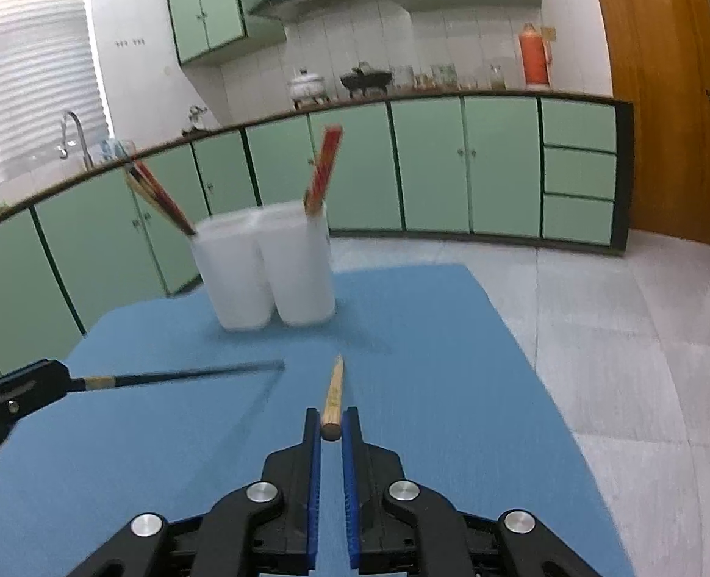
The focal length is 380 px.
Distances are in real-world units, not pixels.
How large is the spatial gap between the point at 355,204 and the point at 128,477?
193.5 cm

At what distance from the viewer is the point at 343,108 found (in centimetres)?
179.4

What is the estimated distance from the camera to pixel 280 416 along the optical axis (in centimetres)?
29.1

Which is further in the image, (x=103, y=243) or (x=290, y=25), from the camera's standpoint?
(x=290, y=25)

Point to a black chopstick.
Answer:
(184, 376)

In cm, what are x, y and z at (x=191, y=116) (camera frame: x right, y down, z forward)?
(-109.6, -121.5, 222.0)

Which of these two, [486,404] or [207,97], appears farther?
[207,97]

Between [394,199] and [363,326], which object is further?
[394,199]

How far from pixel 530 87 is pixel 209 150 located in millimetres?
1690

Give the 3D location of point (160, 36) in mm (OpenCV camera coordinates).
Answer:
(-1293, -1807, 1908)

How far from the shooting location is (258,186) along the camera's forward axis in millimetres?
2259

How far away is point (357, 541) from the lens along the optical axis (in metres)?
0.06

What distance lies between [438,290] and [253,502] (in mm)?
400

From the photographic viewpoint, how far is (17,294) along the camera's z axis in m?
0.99

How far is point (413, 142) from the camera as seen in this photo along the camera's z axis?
174.7 cm

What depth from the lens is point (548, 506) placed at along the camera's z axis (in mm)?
183

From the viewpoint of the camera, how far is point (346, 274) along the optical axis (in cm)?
51.8

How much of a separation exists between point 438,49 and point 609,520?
238.5 cm
